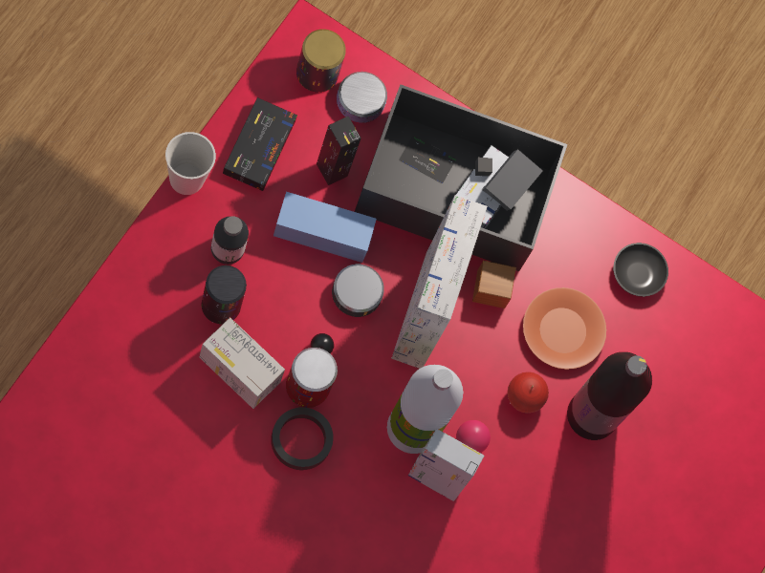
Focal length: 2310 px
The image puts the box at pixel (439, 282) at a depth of 3.60 metres.
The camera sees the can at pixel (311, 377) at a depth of 3.72 metres.
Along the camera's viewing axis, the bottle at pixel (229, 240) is 3.78 metres out.
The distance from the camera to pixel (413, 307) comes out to 3.72 metres.
